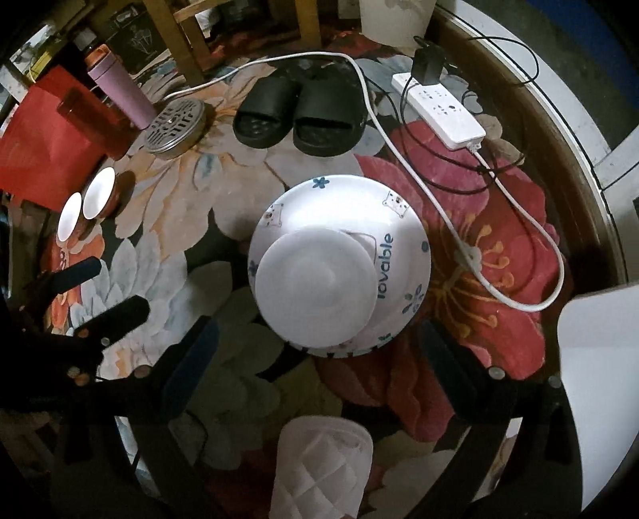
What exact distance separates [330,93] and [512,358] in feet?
1.528

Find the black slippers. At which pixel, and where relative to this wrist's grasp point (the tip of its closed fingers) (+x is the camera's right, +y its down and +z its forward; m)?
(300,107), offset (-0.024, -0.253, 0.186)

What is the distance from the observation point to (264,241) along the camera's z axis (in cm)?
26.5

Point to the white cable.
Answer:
(447, 222)

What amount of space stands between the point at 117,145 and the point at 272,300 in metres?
0.517

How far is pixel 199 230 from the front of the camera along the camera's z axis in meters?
0.328

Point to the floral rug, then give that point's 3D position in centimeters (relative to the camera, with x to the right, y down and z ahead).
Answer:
(167, 223), at (-23.4, -4.9, 33.8)

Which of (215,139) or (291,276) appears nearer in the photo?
(291,276)

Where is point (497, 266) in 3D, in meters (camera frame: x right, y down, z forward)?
(0.253, 0.017, 0.272)

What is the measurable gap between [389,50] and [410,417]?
2.304 feet

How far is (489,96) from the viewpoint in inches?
13.33

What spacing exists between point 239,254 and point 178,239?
111 millimetres

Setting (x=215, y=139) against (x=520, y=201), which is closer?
(x=520, y=201)

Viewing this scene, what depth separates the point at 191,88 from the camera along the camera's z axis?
0.407 meters

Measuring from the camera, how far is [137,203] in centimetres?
35.8

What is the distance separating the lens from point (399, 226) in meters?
0.257

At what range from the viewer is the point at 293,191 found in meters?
0.260

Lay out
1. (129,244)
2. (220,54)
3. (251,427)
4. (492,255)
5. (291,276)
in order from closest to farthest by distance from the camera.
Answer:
(291,276), (251,427), (492,255), (129,244), (220,54)

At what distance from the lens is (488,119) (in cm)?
33.8

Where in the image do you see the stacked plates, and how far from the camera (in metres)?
(340, 263), 0.221 metres

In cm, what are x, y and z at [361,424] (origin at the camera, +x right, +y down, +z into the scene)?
(5.5, 20.5, 24.1)
